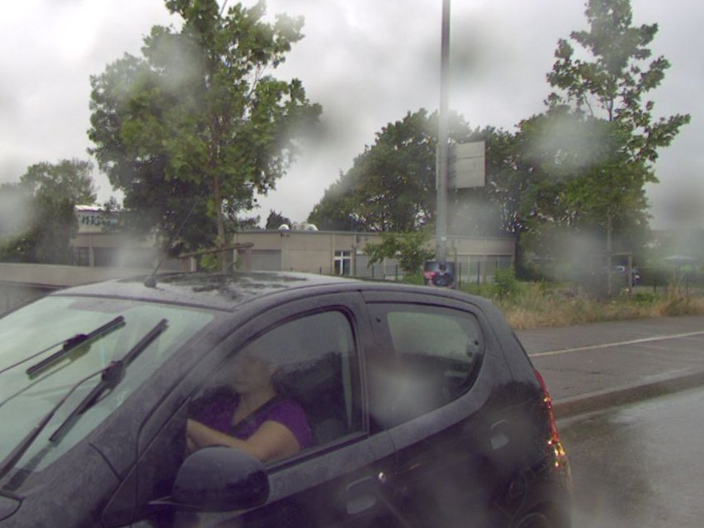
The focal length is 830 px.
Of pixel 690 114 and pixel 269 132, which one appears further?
pixel 690 114

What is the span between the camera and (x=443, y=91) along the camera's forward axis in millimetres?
15176

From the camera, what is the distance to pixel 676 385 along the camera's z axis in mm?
11280

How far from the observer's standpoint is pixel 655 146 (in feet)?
75.3

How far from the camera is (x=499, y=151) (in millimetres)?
82377

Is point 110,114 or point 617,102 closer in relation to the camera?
point 617,102

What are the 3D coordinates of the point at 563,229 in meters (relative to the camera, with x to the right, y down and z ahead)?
(17.37, -2.85, 75.76)

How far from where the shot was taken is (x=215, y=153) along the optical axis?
41.5 ft

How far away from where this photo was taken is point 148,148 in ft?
39.3

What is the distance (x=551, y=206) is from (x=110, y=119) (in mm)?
44218

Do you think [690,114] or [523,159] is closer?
[690,114]

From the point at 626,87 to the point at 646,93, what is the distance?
1.63 metres

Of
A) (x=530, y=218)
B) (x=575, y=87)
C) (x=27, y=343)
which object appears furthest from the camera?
(x=530, y=218)

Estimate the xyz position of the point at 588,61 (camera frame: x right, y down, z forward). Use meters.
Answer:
(6.09, -5.21, 23.87)

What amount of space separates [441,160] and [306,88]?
3.29m

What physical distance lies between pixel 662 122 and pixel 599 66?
2043mm

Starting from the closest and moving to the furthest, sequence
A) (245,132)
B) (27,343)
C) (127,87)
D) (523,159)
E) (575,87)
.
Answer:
1. (27,343)
2. (127,87)
3. (245,132)
4. (575,87)
5. (523,159)

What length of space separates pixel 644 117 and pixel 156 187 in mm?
23989

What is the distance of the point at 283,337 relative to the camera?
4.00m

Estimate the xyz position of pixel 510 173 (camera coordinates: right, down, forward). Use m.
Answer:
(14.21, -8.17, 82.30)

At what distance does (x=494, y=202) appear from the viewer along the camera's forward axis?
81.9m

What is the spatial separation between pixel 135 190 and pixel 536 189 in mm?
43648

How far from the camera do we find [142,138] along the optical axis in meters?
12.3
